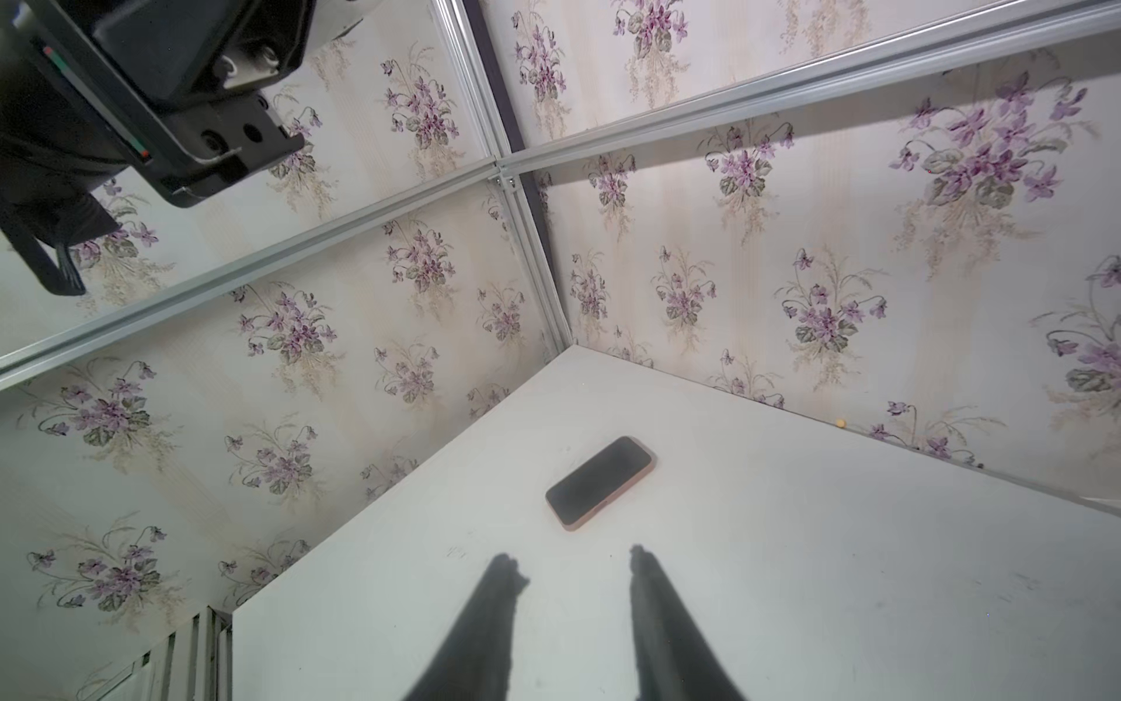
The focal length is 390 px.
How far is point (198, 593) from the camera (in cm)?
58.6
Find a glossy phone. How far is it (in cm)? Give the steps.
Pixel: (620, 463)
Endpoints: (555, 514), (643, 448)
Apparent size = sqrt((643 - 555)**2 + (514 - 448)**2) = 110 px
True size ~ 15.0 cm
Distance = focal length * true size / apparent size = 390 * 15.0 / 110 = 53.2 cm
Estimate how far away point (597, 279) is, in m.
0.797
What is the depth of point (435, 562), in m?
0.530
